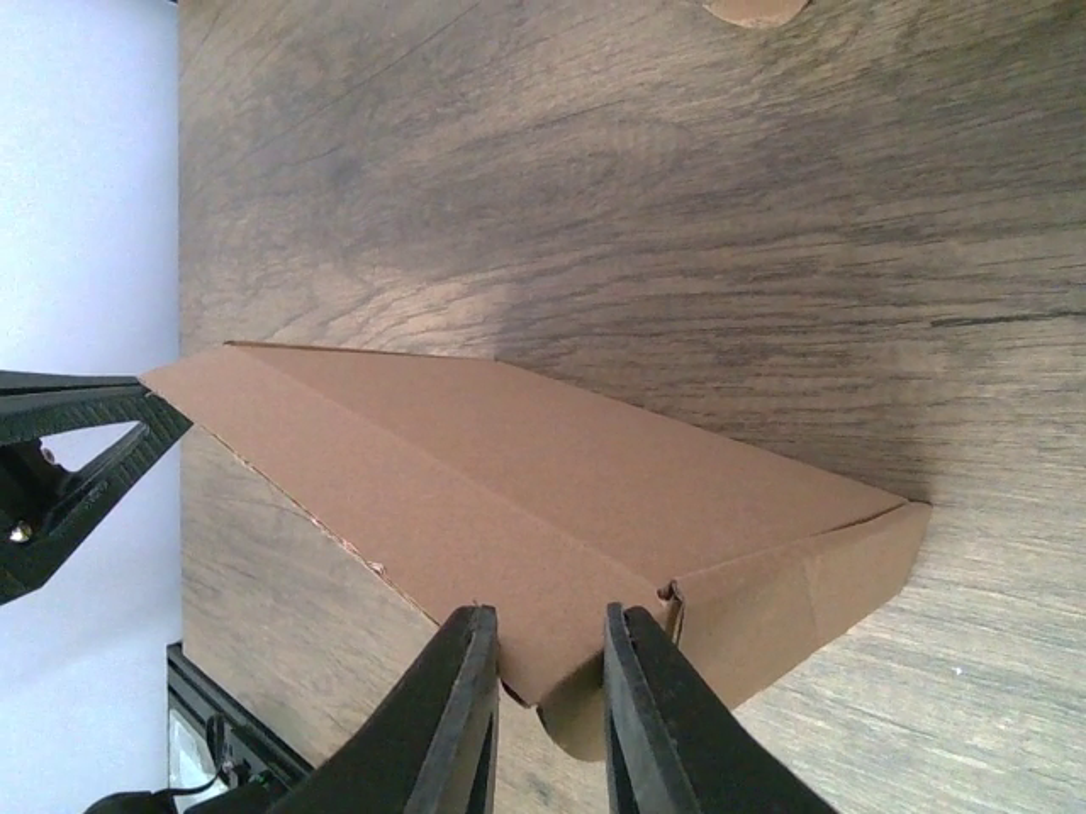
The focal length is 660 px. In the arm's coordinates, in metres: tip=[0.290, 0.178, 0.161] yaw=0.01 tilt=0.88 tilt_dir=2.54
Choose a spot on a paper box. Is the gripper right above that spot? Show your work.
Paper box: at (521, 492)
Spot straight below the gripper: (550, 645)
Offset right in the picture ~ -0.033 m
Offset up in the picture ~ 0.017 m
Picture right, in the arm's axes = (cos(yaw), sin(yaw)) = (cos(0.01), sin(0.01)) = (1.000, 0.010)
Picture up, in the arm's axes = (-sin(yaw), cos(yaw)) = (-0.010, 1.000)
Move = offset right * picture right + offset up * picture up = -0.033 * (1.000, 0.010) + 0.017 * (-0.010, 1.000) = (-0.033, 0.017) m
Target = tip + move = (0.290, 0.178) + (-0.033, 0.017) = (0.257, 0.195) m
Distance to move = sqrt((-0.033)**2 + 0.017**2) = 0.037 m
Lined up (within 0.02 m)? 0.037 >= 0.02, so no
